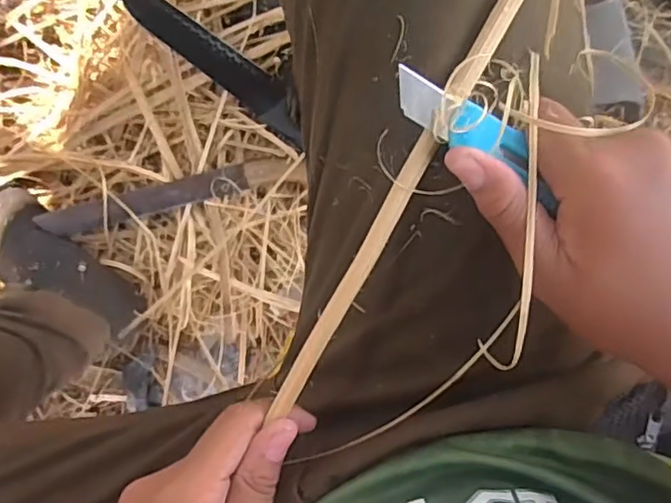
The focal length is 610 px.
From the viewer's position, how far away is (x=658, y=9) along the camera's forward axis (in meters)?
0.602

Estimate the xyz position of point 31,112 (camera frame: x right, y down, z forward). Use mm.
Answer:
(-347, -159, 745)

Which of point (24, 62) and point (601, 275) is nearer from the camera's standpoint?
point (601, 275)

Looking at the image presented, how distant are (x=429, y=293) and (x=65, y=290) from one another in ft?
1.584

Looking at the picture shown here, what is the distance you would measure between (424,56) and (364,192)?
0.073 metres

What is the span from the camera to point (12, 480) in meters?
0.357

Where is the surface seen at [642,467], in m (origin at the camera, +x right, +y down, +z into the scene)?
(0.151, 0.106, 0.284)

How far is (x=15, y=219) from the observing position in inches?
28.08

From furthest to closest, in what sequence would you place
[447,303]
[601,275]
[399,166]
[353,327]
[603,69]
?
[603,69] → [353,327] → [447,303] → [399,166] → [601,275]

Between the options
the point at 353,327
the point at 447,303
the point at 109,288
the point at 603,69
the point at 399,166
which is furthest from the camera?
the point at 109,288

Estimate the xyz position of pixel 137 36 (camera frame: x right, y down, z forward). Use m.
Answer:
(-0.203, -0.223, 0.667)

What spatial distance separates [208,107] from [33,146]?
0.202 metres

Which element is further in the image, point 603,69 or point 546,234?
point 603,69

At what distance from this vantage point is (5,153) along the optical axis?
750 mm

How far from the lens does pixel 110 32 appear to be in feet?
2.325

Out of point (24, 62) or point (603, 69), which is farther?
point (24, 62)

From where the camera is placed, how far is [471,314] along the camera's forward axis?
11.39 inches

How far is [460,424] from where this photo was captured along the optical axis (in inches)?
11.68

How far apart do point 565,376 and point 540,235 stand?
0.315ft

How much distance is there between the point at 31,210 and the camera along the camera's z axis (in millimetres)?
723

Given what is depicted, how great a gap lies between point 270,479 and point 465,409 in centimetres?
10.0

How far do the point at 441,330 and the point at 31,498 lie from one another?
0.249 metres

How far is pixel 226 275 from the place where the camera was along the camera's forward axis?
681mm
